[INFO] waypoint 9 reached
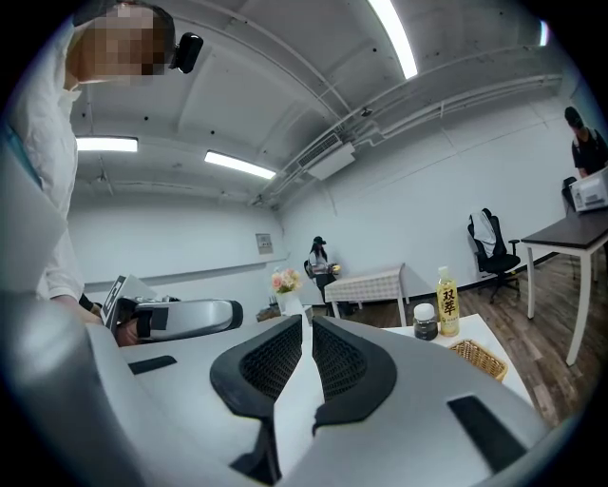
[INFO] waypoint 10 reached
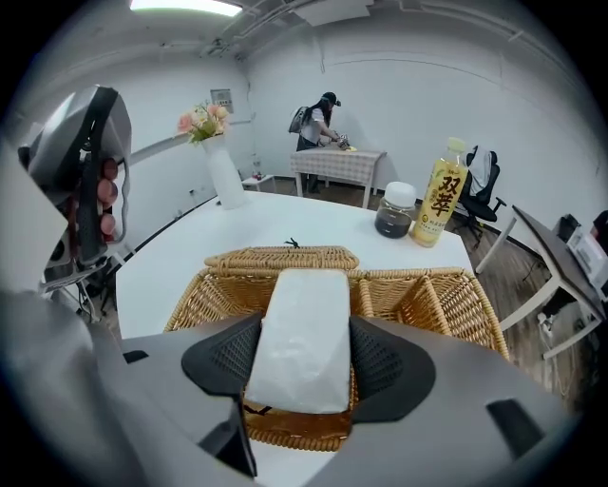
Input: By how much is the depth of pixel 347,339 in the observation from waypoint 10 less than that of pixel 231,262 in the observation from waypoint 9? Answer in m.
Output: 2.66 metres
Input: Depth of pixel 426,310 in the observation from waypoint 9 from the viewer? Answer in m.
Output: 0.32 metres
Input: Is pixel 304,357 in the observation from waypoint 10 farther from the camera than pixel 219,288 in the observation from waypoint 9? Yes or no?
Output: no
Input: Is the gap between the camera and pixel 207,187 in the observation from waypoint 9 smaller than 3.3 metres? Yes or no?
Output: yes
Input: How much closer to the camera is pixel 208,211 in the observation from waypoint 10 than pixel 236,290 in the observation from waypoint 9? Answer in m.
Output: 2.22 metres
